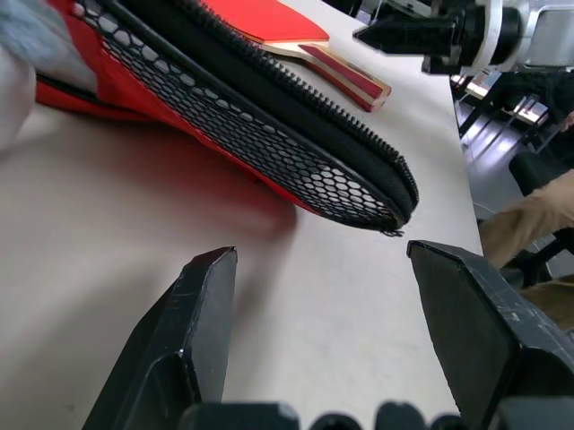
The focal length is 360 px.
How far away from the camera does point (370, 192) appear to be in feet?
0.284

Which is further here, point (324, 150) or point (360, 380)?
point (360, 380)

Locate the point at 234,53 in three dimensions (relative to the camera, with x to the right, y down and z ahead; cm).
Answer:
(-1.0, -3.2, 7.0)

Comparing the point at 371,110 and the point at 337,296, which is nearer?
the point at 337,296

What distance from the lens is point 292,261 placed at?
0.161 metres

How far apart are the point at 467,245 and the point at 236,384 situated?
0.177 metres

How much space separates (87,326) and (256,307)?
0.058 metres

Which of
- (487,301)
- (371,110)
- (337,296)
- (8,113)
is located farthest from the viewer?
(371,110)

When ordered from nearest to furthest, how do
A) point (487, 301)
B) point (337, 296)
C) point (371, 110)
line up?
point (487, 301) → point (337, 296) → point (371, 110)

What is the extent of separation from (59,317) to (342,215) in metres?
0.096

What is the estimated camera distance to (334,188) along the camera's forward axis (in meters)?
0.097

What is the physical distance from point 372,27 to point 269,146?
0.913 feet

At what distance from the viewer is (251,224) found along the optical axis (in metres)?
0.166

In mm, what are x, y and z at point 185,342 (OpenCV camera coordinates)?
(-18, 22, 62)

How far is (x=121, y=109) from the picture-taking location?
163 millimetres

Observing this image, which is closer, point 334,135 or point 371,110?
point 334,135

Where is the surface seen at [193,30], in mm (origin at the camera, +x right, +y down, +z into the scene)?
(-18, -36, 67)

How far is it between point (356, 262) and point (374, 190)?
3.80 inches

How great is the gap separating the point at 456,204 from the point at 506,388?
0.709ft

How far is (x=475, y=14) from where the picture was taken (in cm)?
27.8

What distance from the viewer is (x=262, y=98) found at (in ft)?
0.245

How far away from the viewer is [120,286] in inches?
4.87

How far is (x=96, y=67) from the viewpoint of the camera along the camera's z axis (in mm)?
119
